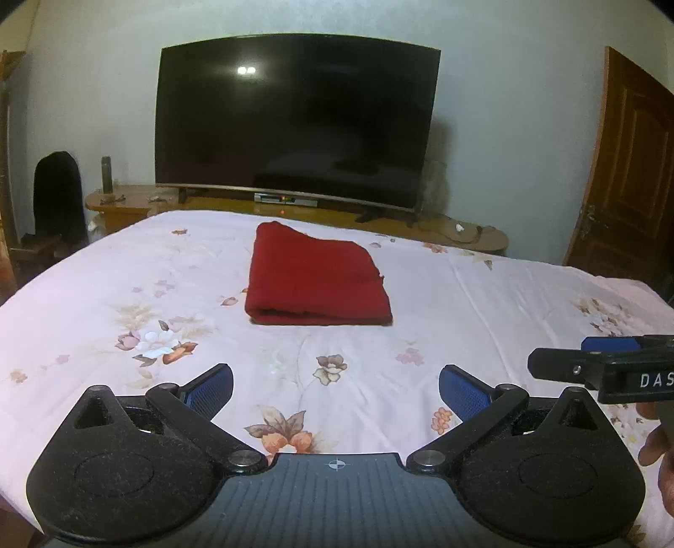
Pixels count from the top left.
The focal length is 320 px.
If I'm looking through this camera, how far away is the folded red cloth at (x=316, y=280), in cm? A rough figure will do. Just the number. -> 46
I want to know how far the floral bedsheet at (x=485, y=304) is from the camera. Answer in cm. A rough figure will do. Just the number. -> 52
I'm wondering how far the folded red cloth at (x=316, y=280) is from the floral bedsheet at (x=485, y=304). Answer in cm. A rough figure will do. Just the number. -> 30
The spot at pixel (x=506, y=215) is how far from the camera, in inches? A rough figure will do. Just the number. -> 55
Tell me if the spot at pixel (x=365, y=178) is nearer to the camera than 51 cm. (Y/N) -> N
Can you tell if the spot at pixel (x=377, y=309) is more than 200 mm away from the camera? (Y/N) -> Y
